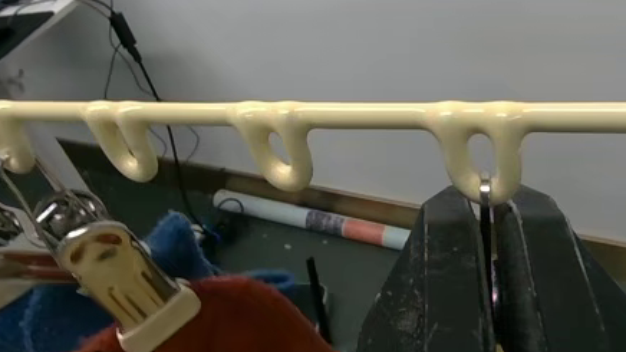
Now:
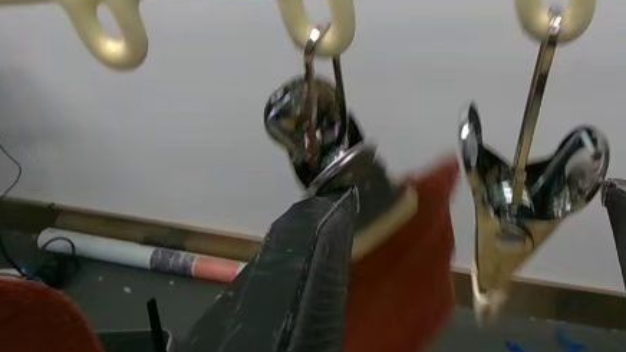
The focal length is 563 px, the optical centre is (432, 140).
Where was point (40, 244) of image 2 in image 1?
[216, 204]
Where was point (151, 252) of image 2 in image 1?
[306, 213]
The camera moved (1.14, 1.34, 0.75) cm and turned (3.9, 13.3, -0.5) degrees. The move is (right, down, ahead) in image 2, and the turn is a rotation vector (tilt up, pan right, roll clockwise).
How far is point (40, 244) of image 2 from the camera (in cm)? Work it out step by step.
Same point in image 1: (216, 204)
Lens distortion: too large to triangulate
Depth by eye ≈ 111.1 cm
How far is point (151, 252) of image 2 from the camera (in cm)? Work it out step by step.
Same point in image 1: (306, 213)
Lens distortion: small
Without the rotation = (306, 213) rotated by (-3.9, -13.3, 0.5) degrees = (155, 259)
Shift in y = 259 − 252 = 7 px, too small to triangulate
Depth by eye ≈ 110.4 cm
